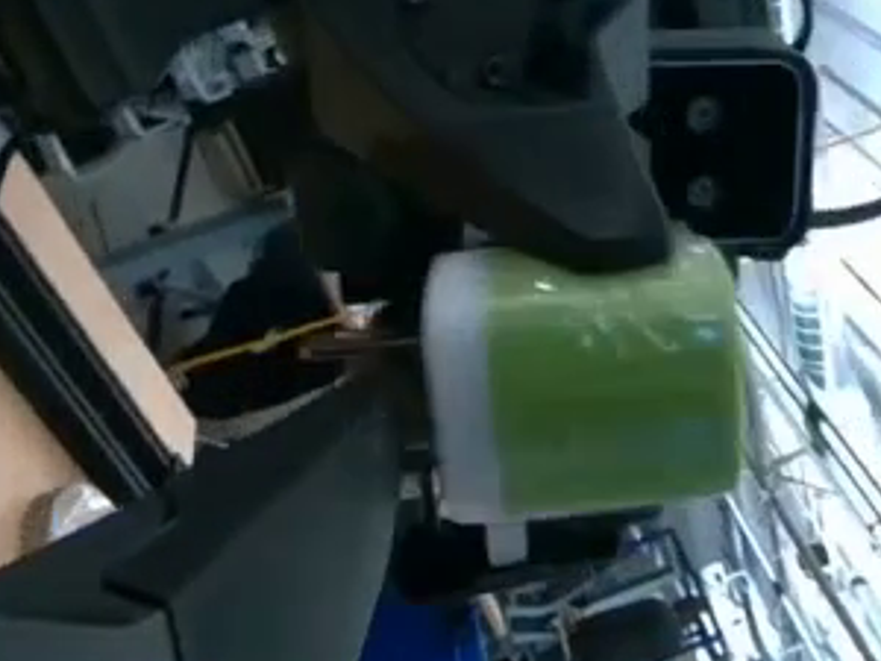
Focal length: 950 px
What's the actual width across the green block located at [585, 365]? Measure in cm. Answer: 3.3
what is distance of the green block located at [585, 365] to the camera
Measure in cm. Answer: 9.7
